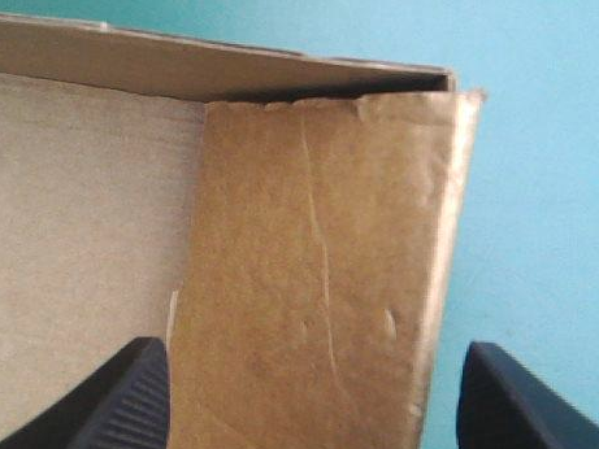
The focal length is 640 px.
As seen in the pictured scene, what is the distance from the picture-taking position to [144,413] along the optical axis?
0.106m

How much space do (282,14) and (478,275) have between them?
11.3 centimetres

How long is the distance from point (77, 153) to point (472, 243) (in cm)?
14.0

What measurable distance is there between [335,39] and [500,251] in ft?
0.304

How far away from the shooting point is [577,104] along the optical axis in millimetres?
217

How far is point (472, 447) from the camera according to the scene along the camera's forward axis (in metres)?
0.113

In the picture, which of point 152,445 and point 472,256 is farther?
point 472,256

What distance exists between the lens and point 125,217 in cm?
22.4

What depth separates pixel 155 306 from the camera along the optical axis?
22.5 centimetres

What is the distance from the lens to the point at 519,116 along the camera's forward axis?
0.218m

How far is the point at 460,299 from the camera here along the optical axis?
224 millimetres

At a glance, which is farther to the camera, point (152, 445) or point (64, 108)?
point (64, 108)

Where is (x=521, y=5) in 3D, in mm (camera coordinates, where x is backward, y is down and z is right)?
(-215, -74, 75)

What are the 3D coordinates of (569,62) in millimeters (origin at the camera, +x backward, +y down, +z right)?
(-216, -54, 91)

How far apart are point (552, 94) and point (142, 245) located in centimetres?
15.0

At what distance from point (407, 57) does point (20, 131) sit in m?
0.136

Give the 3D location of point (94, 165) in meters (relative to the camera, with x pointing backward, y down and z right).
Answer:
(-0.223, -0.020, -0.071)

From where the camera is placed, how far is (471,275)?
0.223 m

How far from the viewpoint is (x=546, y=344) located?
223 mm

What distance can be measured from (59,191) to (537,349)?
17.5 cm
